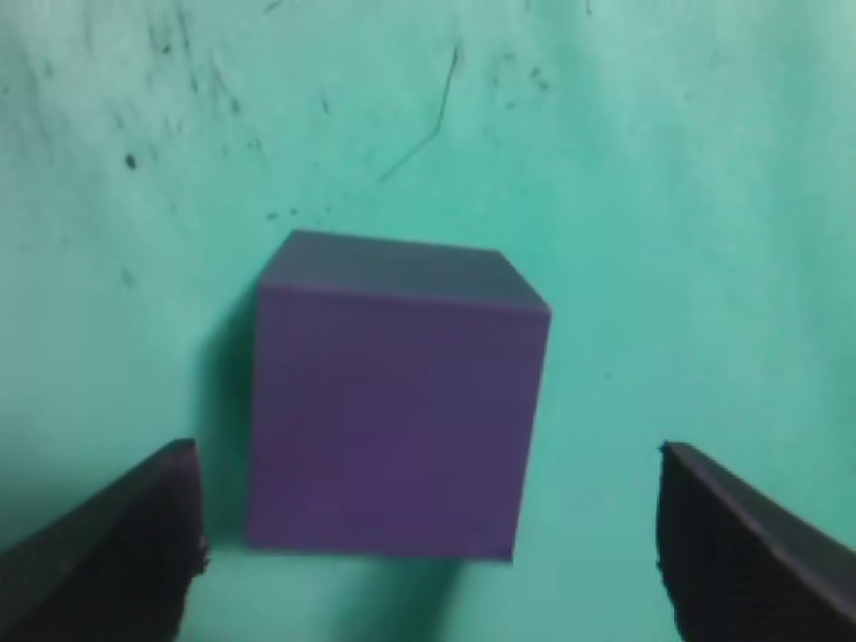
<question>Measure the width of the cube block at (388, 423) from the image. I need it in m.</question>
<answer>I'd estimate 0.054 metres.</answer>
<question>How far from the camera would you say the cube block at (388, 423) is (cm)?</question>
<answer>It's 12.5 centimetres away.</answer>
